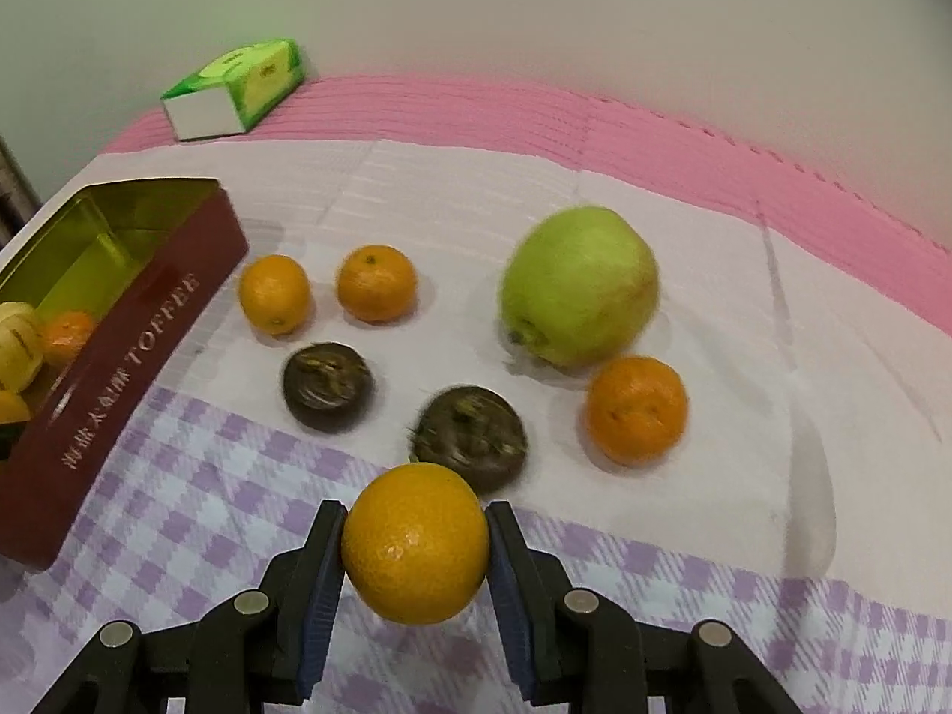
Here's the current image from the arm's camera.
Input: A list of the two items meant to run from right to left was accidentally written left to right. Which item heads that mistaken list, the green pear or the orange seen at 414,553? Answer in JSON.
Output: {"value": "the orange"}
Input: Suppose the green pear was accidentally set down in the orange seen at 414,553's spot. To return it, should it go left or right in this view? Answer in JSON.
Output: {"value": "right"}
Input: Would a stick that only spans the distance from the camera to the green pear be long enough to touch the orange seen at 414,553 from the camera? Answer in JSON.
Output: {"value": "yes"}
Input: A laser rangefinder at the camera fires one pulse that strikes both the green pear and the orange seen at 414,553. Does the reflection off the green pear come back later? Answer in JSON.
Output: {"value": "yes"}
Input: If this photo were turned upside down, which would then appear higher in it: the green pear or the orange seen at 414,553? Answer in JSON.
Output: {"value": "the orange"}
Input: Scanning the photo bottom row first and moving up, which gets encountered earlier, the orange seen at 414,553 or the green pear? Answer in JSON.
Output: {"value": "the orange"}
